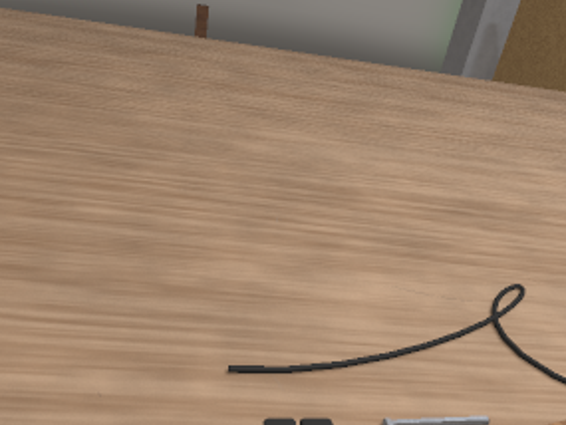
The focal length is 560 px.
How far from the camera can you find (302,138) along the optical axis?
1.861ft

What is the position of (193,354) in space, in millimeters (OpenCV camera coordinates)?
(-43, 67, 257)

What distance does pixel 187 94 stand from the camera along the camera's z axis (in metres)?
0.63

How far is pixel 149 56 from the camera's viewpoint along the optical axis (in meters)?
0.76

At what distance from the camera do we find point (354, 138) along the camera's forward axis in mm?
596

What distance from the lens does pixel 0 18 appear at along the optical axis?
0.81 meters

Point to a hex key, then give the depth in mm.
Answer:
(425, 424), 239 mm

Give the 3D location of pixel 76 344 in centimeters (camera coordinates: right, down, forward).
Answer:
(-9.5, 6.1, 24.9)

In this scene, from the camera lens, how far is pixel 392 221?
1.403 feet

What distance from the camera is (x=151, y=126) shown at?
1.718 feet

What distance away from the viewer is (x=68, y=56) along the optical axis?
690mm
